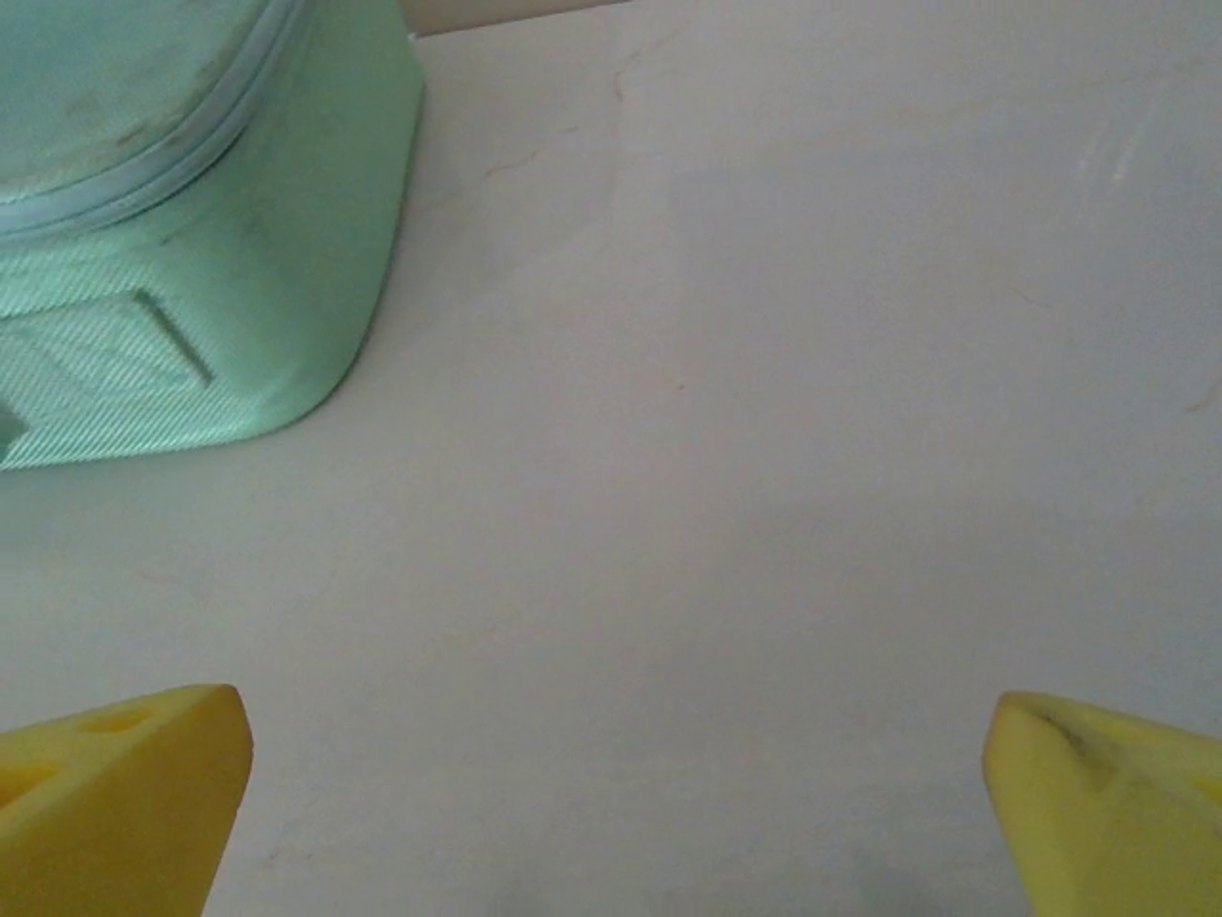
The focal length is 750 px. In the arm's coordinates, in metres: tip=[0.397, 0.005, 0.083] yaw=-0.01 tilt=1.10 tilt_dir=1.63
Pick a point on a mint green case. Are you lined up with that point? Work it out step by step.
Mint green case: at (205, 153)
Where the gripper would land if lowered vertically: (659, 829)
Gap right in the picture ≈ -0.091 m
Gap up in the picture ≈ 0.124 m
Picture right, in the arm's axes = (cos(yaw), sin(yaw)) = (cos(-0.01), sin(-0.01)) = (1.000, -0.010)
Picture up, in the arm's axes = (-sin(yaw), cos(yaw)) = (0.010, 1.000)
Move = gap right × picture right + gap up × picture up = -0.091 × (1.000, -0.010) + 0.124 × (0.010, 1.000) = (-0.090, 0.125) m
Target = tip + move = (0.397, 0.005) + (-0.090, 0.125) = (0.307, 0.130) m
Length of the move = √((-0.090)² + 0.125²) = 0.154 m
Lined up (within 0.02 m)? 0.154 ≥ 0.02, so no
